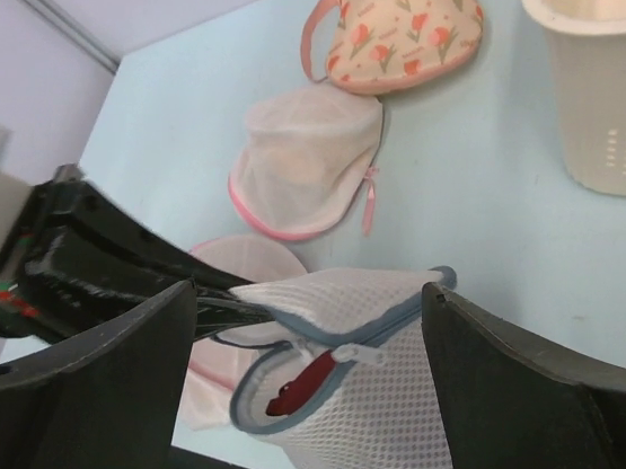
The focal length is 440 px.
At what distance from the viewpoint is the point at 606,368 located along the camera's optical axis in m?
0.078

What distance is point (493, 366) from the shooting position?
90 mm

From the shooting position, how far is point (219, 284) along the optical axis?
234 mm

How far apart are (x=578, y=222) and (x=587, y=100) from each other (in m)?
0.130

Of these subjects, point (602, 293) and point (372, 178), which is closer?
point (602, 293)

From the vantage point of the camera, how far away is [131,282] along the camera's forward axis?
20.4cm

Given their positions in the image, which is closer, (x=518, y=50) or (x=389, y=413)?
(x=389, y=413)

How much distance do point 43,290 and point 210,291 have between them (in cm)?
7.6

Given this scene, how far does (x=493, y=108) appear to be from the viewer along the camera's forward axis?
1.461 ft

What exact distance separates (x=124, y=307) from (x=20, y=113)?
817mm

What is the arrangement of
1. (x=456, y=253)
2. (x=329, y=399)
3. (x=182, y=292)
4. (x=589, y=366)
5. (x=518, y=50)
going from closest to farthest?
(x=589, y=366) → (x=182, y=292) → (x=329, y=399) → (x=456, y=253) → (x=518, y=50)

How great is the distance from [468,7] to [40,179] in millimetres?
807

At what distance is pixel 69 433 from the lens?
7.1cm

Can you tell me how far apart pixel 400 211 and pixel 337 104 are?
13.3 centimetres

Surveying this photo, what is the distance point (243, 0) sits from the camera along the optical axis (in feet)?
2.538

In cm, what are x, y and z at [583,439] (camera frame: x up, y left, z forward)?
(-2.9, -3.8, 6.0)

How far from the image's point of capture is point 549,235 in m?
0.369

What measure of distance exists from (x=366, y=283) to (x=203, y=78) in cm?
63.2

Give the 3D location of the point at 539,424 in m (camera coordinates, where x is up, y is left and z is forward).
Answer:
(-0.032, -0.038, 0.072)

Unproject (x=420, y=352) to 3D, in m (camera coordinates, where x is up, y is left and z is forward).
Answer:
(-0.060, -0.054, 0.222)

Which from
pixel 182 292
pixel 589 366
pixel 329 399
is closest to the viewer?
pixel 589 366

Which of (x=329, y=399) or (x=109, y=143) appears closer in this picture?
(x=329, y=399)

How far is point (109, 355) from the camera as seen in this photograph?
86 mm
